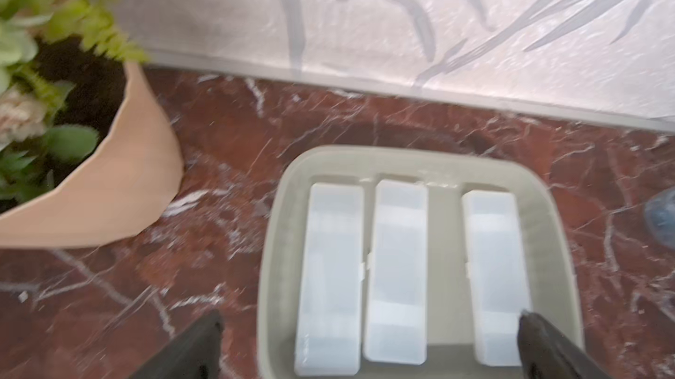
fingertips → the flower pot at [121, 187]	0.271 m
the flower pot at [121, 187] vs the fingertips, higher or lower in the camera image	higher
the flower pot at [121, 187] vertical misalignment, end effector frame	down by 0.058 m
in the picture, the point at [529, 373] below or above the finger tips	below
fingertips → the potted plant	0.303 m
